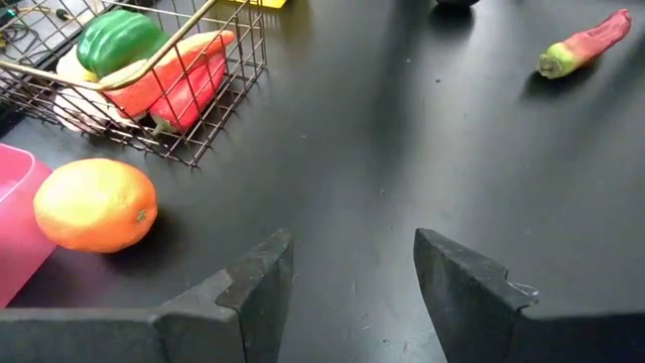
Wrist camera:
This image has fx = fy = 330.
required lateral move for the orange located at (96, 206): left
the orange located at (96, 206) forward separation from the jaw tips along the gripper's axis: 0.10 metres
